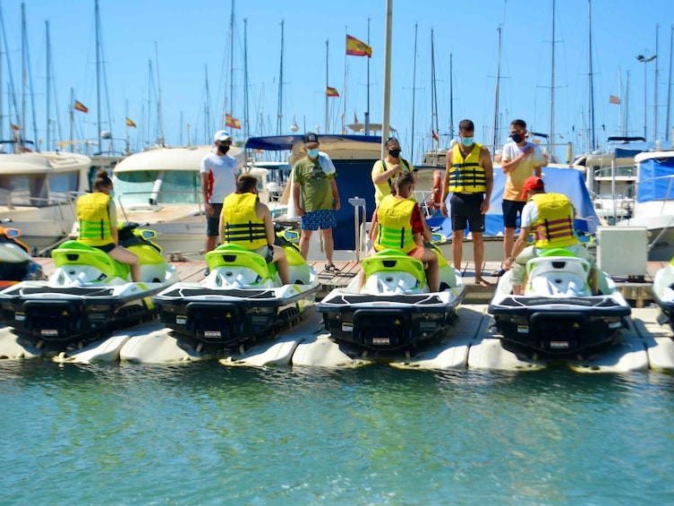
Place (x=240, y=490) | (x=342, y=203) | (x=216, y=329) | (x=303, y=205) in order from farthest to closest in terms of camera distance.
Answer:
(x=342, y=203), (x=303, y=205), (x=216, y=329), (x=240, y=490)

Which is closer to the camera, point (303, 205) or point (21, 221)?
point (303, 205)

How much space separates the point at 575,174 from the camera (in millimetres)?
15217

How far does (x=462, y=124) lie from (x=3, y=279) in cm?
638

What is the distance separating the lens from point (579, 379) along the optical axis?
901cm

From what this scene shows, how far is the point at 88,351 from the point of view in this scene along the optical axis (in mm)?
10502

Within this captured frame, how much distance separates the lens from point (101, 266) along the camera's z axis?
10829 mm

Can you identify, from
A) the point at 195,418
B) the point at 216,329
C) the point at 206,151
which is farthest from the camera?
the point at 206,151

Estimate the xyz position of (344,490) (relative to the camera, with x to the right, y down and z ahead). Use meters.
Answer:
(0.05, 1.73, 6.50)

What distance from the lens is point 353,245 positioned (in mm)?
17200

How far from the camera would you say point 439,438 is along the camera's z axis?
295 inches

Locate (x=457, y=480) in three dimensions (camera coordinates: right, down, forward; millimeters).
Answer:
(896, 1686, 6588)

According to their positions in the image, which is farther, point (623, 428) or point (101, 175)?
point (101, 175)

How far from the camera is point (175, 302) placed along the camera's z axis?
10.00 metres

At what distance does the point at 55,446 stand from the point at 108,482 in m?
1.06

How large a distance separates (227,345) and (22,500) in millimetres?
4015

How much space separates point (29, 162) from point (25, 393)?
11.9m

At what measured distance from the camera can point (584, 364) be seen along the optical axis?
30.4ft

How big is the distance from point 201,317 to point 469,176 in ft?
12.7

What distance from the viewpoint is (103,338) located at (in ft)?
35.7

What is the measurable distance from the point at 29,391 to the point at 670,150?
15.1 m

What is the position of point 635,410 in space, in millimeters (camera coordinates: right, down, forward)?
(2709, 1432, 8051)

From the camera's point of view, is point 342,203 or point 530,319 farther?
point 342,203
